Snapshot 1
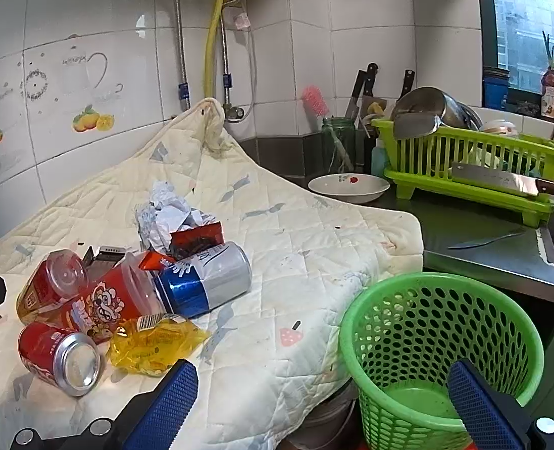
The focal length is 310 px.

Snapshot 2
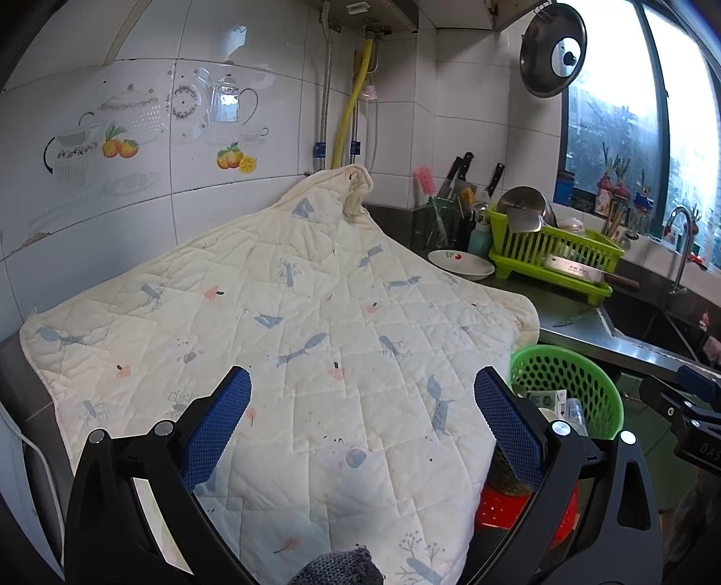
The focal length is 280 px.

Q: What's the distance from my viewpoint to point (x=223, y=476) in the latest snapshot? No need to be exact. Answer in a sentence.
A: Point (x=223, y=476) in the latest snapshot sits 0.20 m from the camera.
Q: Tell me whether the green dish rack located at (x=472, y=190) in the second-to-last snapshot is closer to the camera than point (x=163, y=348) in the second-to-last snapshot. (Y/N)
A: N
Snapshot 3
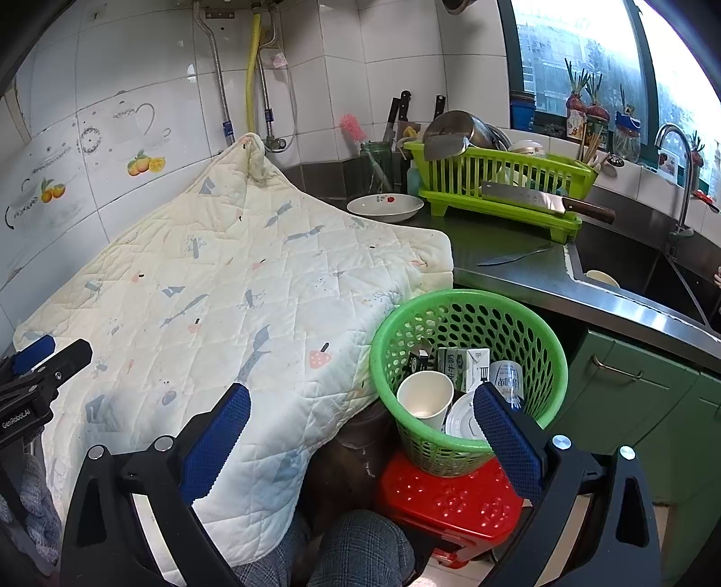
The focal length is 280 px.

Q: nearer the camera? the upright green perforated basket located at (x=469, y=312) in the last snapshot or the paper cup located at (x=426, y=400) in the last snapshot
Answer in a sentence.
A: Depth-wise, of the upright green perforated basket located at (x=469, y=312) in the last snapshot and the paper cup located at (x=426, y=400) in the last snapshot, the nearer is the paper cup.
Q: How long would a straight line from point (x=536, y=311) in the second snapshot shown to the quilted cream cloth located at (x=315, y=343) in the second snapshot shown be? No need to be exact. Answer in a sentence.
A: distance from point (x=536, y=311) in the second snapshot shown to the quilted cream cloth located at (x=315, y=343) in the second snapshot shown is roughly 0.44 m
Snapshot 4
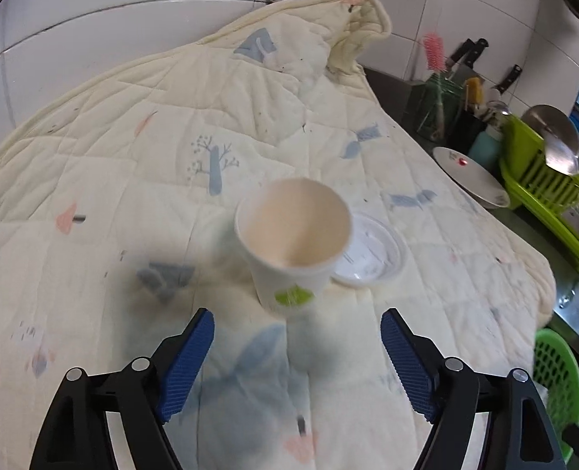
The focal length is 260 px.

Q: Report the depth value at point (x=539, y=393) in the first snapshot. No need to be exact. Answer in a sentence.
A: In camera coordinates, point (x=539, y=393) in the first snapshot has a depth of 0.36 m.
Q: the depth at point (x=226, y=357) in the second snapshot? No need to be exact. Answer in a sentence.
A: From the lens, point (x=226, y=357) in the second snapshot is about 0.36 m away.
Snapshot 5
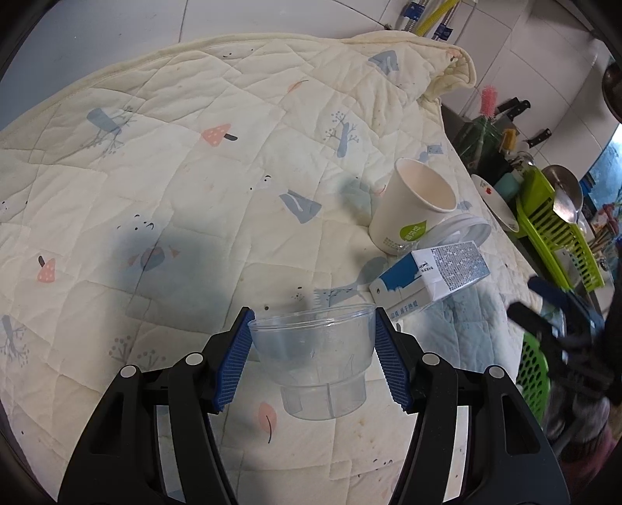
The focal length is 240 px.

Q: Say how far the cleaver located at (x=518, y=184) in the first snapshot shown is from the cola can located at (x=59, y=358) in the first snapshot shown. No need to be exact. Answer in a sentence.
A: Taking depth into account, the cleaver located at (x=518, y=184) in the first snapshot shown and the cola can located at (x=59, y=358) in the first snapshot shown are 0.74 m apart.
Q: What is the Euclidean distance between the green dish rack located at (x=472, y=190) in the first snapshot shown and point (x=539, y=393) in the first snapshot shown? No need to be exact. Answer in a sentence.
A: The distance of the green dish rack located at (x=472, y=190) in the first snapshot shown from point (x=539, y=393) in the first snapshot shown is about 0.43 m.
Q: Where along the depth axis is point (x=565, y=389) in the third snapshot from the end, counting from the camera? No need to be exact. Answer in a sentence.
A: The picture puts point (x=565, y=389) in the third snapshot from the end at a depth of 0.26 m.
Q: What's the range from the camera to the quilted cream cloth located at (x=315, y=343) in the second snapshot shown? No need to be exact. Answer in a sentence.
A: The distance between the camera and the quilted cream cloth located at (x=315, y=343) in the second snapshot shown comes out to 0.41 m.
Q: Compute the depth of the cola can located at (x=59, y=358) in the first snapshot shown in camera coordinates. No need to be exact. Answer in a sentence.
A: Relative to the camera, the cola can located at (x=59, y=358) in the first snapshot shown sits at a depth of 0.22 m.
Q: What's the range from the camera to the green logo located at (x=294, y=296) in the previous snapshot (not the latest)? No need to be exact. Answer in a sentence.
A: The distance between the camera and the green logo located at (x=294, y=296) in the previous snapshot (not the latest) comes out to 0.15 m.
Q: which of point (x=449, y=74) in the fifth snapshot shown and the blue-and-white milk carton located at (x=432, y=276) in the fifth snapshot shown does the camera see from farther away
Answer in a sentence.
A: Measured from the camera, the farther of point (x=449, y=74) in the fifth snapshot shown and the blue-and-white milk carton located at (x=432, y=276) in the fifth snapshot shown is point (x=449, y=74) in the fifth snapshot shown.
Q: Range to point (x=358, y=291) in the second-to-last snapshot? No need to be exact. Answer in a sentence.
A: The range from the camera to point (x=358, y=291) in the second-to-last snapshot is 0.21 m.
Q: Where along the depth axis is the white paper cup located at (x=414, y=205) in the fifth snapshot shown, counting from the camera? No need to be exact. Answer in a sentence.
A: The camera sees the white paper cup located at (x=414, y=205) in the fifth snapshot shown at a depth of 0.18 m.
